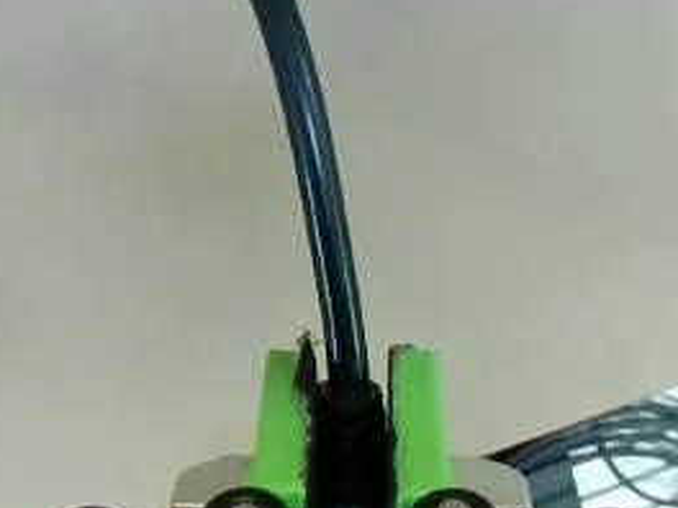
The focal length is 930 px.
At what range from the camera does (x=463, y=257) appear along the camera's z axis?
0.945ft

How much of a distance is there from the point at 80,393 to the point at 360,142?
0.126m

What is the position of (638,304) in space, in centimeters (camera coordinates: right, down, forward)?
(10.1, 1.8, 30.3)

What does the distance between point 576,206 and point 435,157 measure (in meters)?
0.049

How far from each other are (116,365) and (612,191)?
168 millimetres

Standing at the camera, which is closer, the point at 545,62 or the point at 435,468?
the point at 435,468

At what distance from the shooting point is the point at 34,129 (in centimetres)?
25.7

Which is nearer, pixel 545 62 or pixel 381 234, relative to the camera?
pixel 545 62

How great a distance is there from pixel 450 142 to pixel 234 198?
0.216 ft

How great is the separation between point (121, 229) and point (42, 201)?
26mm

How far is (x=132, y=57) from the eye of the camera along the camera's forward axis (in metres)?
0.251

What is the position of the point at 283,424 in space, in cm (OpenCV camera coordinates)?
(-0.7, 2.4, 12.7)

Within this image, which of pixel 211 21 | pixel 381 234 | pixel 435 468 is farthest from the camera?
pixel 381 234

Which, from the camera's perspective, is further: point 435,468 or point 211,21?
point 211,21

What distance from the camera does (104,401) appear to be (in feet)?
0.990

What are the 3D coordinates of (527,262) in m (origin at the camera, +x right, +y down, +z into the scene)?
(0.060, 0.003, 0.291)

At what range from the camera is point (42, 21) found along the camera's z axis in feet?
0.799

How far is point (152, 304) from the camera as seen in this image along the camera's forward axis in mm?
286

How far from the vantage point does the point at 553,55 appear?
0.855 ft

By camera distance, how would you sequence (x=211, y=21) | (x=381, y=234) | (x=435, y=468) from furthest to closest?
(x=381, y=234)
(x=211, y=21)
(x=435, y=468)

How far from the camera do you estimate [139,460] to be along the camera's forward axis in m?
0.314

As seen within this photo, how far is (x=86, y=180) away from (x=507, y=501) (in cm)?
18.5

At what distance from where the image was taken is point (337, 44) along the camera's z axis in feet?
0.834
